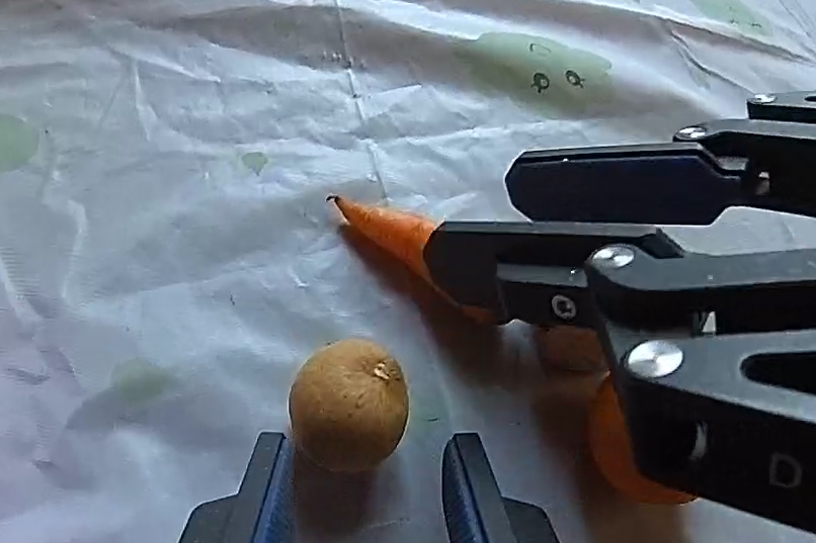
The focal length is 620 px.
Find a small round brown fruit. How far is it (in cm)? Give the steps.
Pixel: (349, 393)
Edge pixels: (348, 339), (348, 471)
Apparent size = 471 − 339 = 132 px
Actual size ≈ 2.8 cm
Distance from the camera = focal length × actual size / apparent size = 620 × 2.8 / 132 = 13.2 cm
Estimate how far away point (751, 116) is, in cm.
12.6
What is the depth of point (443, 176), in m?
0.188
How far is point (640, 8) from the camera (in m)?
0.269
